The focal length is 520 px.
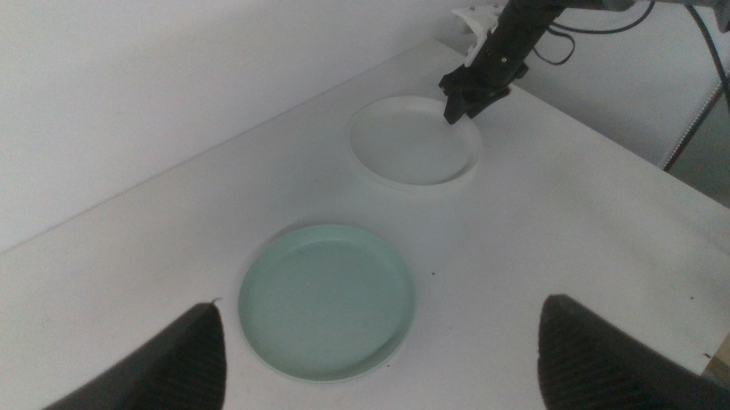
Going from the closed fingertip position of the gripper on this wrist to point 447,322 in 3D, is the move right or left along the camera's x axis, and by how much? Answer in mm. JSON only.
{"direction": "right", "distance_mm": 78}

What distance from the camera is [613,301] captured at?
0.570 meters

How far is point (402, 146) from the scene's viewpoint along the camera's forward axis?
724mm

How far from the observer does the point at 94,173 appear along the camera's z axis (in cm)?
61.3

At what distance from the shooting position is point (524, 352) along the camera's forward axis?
0.528 metres

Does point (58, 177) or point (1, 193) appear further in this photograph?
point (58, 177)

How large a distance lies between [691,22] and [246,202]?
659 millimetres

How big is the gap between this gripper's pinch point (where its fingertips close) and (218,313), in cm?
3.8

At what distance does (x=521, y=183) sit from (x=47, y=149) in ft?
1.846

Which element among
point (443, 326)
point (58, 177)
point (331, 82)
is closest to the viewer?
point (443, 326)

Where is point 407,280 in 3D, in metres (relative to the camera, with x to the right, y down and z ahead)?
(0.040, 0.080, 0.562)

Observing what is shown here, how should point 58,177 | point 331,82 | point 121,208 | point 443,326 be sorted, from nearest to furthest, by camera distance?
point 443,326
point 58,177
point 121,208
point 331,82

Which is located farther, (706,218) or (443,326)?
(706,218)

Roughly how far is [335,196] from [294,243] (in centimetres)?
9.5

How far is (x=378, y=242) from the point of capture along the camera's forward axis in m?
0.599

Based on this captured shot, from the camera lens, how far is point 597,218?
64.9 centimetres

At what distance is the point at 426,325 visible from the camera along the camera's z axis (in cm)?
54.6

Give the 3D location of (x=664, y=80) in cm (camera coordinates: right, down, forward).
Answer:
(45.1, -19.6, 79.7)

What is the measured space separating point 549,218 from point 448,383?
258 millimetres

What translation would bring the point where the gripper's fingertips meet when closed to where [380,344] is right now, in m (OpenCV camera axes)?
(0.006, 0.110, 0.405)

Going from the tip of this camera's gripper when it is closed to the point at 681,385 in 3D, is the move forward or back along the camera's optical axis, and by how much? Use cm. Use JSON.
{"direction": "back", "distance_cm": 4.1}

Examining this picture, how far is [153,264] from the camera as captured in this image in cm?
59.2

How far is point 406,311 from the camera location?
543 mm

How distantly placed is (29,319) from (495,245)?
0.519 m

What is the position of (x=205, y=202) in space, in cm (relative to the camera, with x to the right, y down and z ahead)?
(-20.9, -0.7, 65.7)

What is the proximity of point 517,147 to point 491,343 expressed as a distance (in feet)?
1.019

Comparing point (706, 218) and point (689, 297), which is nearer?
point (689, 297)
